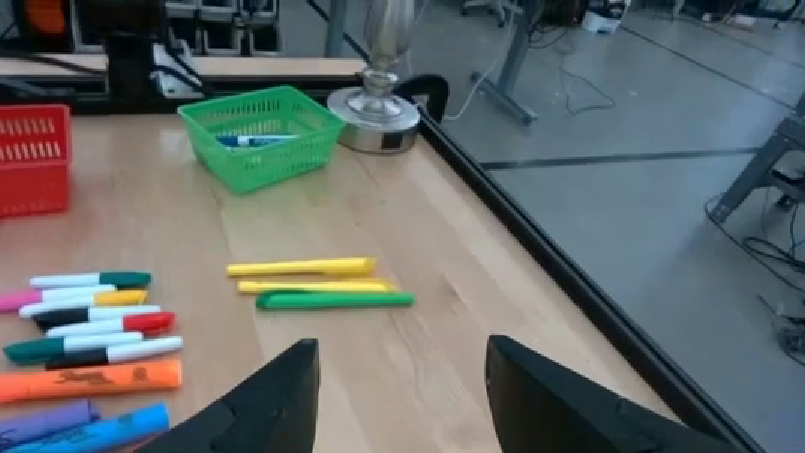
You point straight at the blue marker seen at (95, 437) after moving 164 millimeters left and 137 millimeters down.
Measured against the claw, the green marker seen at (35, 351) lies left.
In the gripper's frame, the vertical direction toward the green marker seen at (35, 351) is down.
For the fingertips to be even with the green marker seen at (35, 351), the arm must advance 189 millimeters.
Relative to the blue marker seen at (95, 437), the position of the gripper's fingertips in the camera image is higher.
